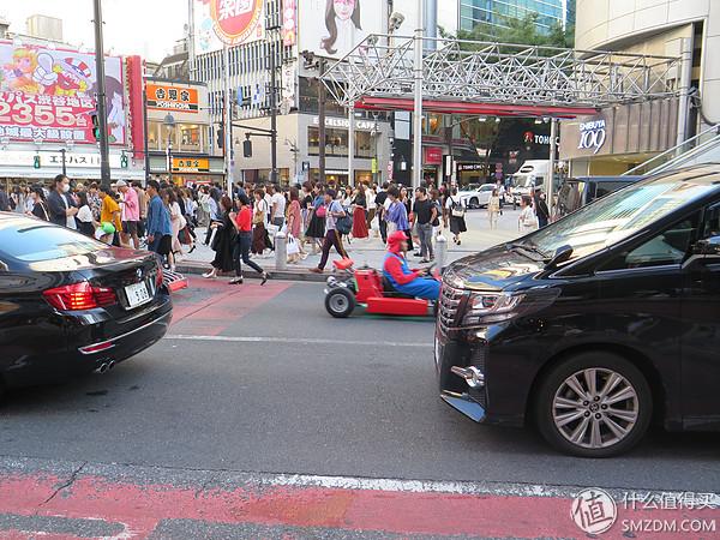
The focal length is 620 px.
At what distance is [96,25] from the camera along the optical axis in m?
14.6

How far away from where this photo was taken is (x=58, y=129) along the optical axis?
1453 inches

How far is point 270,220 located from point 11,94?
1077 inches

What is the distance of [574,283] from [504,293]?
16.0 inches

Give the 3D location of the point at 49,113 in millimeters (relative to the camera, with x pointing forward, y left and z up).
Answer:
(36438, 18341, 9259)

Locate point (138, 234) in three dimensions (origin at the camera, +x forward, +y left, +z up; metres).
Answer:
(14.40, 5.17, 0.83)

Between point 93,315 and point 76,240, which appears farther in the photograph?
point 76,240

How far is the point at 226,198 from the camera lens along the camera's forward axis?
1059 centimetres

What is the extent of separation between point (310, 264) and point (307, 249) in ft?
10.5

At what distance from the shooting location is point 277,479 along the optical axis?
3.59 meters

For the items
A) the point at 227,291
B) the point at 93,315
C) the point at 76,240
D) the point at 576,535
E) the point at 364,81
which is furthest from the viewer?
the point at 364,81

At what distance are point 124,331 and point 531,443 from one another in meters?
3.13

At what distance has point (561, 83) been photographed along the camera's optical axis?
2150 cm

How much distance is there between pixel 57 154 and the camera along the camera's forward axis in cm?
3669

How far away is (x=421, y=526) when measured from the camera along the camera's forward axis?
3.11m

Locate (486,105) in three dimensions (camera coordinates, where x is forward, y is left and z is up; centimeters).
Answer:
(2112, -434, 566)

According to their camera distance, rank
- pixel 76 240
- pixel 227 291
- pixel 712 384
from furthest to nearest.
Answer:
pixel 227 291, pixel 76 240, pixel 712 384

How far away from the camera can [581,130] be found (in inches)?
1112

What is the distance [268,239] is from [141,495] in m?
10.8

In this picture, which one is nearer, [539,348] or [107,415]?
[539,348]

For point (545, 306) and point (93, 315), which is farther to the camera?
point (93, 315)

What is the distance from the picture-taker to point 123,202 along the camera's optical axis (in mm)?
13344

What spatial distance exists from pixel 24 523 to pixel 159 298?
2636 millimetres
